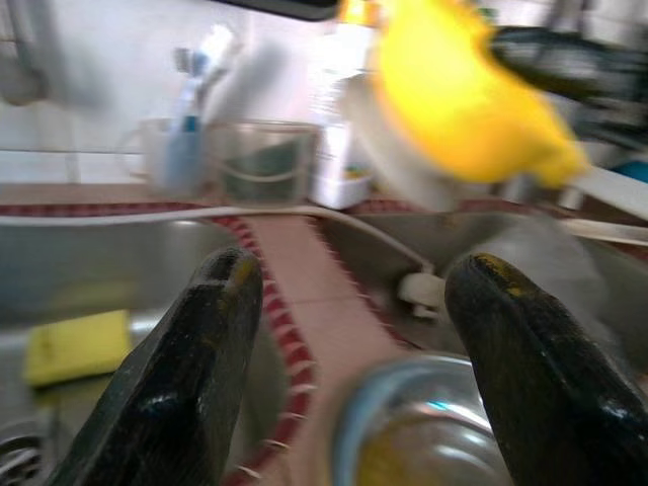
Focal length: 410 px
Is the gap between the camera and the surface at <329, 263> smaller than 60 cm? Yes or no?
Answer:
yes
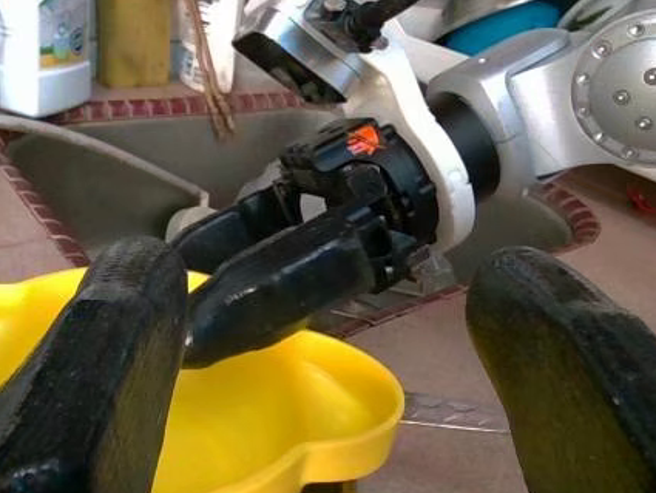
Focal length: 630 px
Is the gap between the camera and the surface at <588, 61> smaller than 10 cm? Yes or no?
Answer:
no
